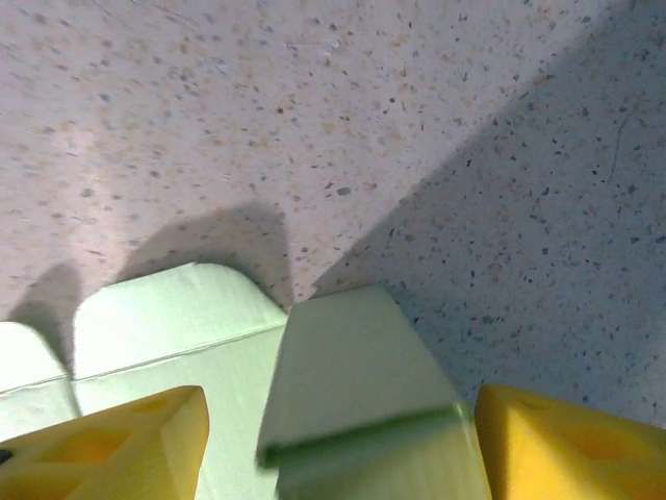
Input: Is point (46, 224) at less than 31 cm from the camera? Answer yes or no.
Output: yes
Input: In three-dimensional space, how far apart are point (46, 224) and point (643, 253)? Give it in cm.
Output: 25.7
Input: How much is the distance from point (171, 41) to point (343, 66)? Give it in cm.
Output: 6.9
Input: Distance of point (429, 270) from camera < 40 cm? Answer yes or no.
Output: yes
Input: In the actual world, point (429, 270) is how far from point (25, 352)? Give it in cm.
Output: 17.8
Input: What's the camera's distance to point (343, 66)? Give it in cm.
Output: 16.3
